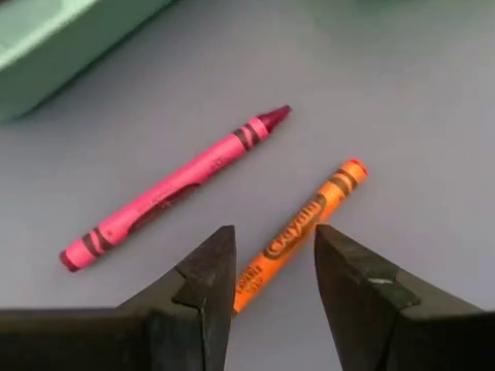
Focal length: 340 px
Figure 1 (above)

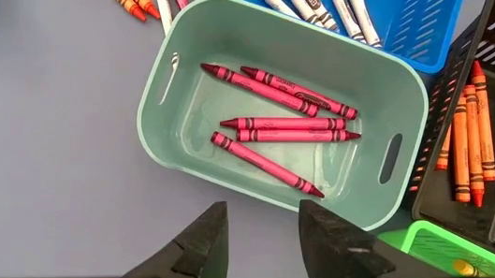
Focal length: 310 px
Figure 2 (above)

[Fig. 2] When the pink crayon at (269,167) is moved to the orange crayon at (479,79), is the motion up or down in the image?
up
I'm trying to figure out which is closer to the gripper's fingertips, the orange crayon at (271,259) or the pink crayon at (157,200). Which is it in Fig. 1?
orange crayon
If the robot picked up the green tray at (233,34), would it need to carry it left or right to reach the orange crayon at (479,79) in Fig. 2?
right
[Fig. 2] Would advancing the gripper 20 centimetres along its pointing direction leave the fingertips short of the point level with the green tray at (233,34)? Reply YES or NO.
NO
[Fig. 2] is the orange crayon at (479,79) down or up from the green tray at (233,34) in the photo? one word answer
down
